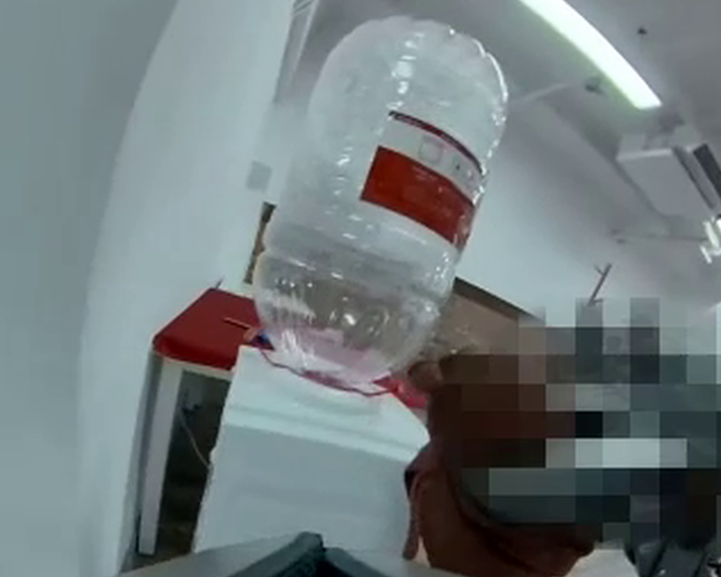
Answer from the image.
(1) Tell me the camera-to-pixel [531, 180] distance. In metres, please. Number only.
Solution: 3.50
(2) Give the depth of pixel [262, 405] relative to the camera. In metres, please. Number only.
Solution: 0.33
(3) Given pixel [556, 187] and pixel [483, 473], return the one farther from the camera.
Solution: pixel [556, 187]
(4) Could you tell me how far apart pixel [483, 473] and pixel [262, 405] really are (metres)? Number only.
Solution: 0.25
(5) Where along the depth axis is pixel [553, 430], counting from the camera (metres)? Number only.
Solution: 0.13
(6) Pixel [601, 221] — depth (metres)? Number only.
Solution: 3.87
